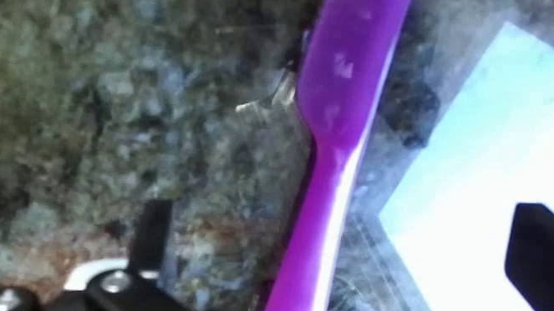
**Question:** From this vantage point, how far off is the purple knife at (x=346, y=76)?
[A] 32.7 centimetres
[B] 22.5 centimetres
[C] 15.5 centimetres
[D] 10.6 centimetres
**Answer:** C

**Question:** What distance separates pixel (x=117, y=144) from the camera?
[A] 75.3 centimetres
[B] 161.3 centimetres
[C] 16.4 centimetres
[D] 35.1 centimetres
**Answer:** C

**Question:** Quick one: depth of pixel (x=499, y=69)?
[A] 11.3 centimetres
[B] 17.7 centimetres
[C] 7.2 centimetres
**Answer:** B

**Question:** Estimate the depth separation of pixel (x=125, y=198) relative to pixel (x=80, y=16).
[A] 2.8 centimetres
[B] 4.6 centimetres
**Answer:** A

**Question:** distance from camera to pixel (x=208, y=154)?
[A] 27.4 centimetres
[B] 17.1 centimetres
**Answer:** B

